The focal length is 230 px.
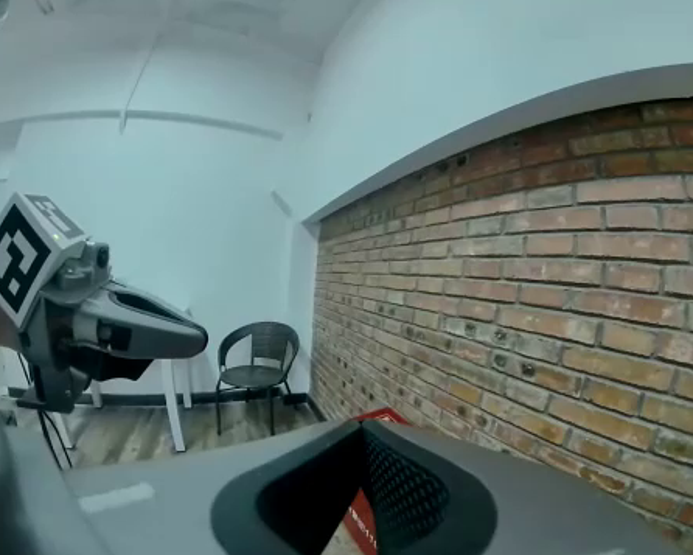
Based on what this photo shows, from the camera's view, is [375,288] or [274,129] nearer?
[375,288]

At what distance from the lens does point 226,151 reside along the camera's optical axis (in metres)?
1.564

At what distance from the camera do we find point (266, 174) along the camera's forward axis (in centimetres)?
168.2

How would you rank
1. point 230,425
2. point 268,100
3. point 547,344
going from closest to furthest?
point 547,344 < point 230,425 < point 268,100

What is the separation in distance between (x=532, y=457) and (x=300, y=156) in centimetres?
213.2

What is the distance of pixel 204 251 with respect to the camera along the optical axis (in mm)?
1529

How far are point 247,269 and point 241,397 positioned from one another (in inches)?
39.13

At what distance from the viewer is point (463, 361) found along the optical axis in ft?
1.943

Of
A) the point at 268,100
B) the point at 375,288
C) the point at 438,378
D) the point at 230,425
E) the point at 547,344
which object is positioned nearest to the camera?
the point at 547,344

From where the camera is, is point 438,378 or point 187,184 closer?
point 438,378

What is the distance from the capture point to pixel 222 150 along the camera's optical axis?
5.103ft

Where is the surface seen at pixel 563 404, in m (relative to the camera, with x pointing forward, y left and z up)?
(0.336, -0.461, -0.261)

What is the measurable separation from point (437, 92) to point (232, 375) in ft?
5.441

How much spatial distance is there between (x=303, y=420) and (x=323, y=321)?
2.429 ft

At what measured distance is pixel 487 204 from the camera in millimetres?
583

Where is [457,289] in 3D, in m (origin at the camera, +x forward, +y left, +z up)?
(0.647, -0.327, -0.032)

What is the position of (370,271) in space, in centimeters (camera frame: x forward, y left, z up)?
(108.5, -11.1, 3.0)

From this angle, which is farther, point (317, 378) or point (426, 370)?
point (317, 378)

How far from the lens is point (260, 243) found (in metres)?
1.671

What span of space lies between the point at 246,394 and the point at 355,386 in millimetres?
1061

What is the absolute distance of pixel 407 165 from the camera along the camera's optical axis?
0.759 meters

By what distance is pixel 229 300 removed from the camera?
5.215 feet

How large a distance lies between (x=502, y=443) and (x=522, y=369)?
0.688ft
